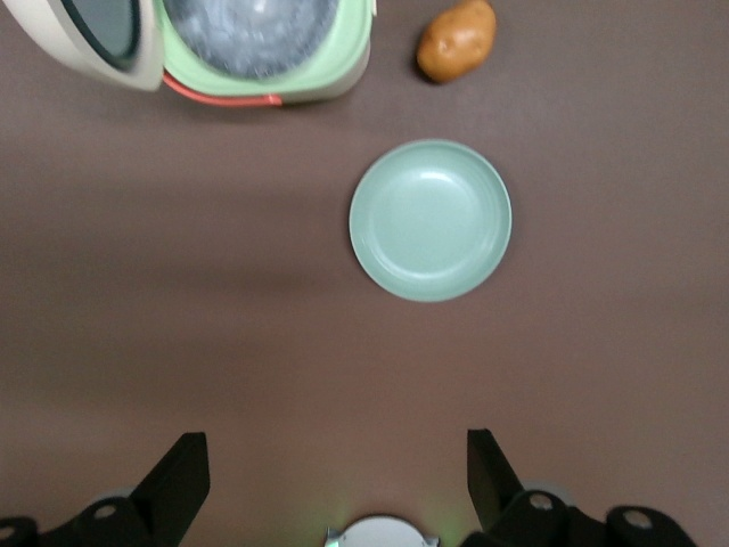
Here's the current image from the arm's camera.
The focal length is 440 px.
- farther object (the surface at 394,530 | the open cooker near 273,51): The surface at 394,530.
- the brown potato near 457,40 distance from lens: 45.6cm.
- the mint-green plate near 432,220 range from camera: 55.7cm.
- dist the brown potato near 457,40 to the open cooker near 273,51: 20.9cm.
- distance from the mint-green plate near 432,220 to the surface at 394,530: 49.9cm.
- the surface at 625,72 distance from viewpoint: 51.2cm.
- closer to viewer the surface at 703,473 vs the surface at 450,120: The surface at 450,120.
